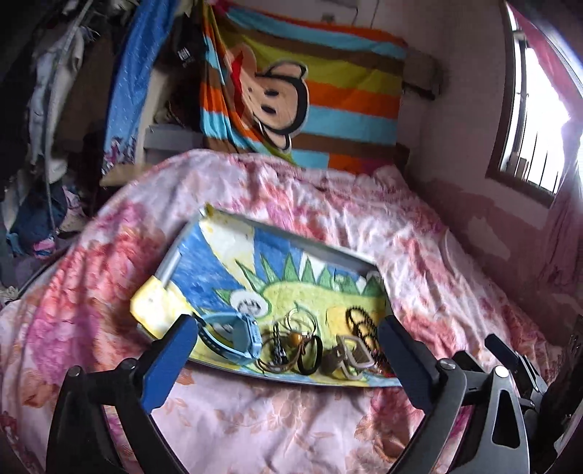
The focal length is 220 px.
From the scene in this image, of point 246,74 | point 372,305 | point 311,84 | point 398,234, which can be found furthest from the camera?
point 311,84

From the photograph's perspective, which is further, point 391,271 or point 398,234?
point 398,234

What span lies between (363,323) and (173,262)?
30.5 centimetres

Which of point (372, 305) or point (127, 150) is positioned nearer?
point (372, 305)

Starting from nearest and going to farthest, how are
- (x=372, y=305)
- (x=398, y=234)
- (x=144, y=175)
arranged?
(x=372, y=305) < (x=144, y=175) < (x=398, y=234)

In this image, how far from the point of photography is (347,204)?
3.319 feet

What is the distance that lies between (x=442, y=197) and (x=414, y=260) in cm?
96.0

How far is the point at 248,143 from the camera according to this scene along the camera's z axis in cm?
121.5

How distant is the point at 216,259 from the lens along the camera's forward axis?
13.10 inches

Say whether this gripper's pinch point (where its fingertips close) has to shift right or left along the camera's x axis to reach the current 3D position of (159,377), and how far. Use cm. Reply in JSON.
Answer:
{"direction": "left", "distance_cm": 5.0}

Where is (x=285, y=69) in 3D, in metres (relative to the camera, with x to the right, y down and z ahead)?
(-0.018, -1.213, 1.101)

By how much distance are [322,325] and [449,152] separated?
166.1cm

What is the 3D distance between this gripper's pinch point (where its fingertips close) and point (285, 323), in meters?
0.177

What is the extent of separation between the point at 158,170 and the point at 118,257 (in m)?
0.386

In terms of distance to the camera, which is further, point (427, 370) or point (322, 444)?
point (322, 444)

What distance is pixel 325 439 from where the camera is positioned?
188 millimetres

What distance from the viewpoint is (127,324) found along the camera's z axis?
212mm

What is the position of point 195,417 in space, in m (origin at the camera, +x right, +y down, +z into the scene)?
(-0.091, 0.160, 0.164)

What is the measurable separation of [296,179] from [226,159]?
0.473 meters

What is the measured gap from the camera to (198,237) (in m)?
0.339

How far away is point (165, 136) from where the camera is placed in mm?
1024

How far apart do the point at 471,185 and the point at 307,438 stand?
1.520 meters

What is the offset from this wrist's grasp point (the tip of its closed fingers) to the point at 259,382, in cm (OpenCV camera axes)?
(-3.2, 11.0, 9.3)

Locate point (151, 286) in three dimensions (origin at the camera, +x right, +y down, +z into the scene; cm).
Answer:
(-15.4, 3.6, 21.8)

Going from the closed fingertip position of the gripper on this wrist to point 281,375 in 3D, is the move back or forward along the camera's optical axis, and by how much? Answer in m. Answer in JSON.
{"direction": "forward", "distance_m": 0.089}

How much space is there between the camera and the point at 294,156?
4.762 ft

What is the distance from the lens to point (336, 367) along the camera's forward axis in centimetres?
24.6
